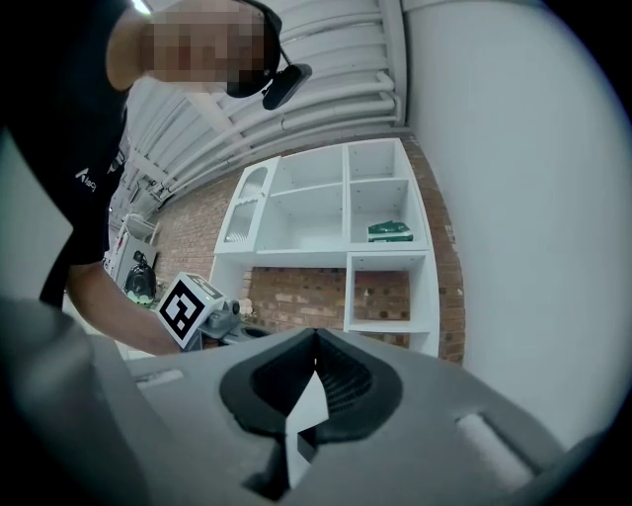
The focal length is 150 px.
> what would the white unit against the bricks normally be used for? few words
Storing or displaying things
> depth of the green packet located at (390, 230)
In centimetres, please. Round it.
52 cm
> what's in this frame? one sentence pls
A fisheye view from a gripper camera shows its jaws at the bottom, a person in a dark top on the left with the face pixelated, and a white shelving unit against a brick wall.
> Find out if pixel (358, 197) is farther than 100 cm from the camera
No
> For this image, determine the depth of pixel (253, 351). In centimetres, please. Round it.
7 cm
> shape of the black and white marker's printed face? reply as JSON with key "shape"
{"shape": "square"}
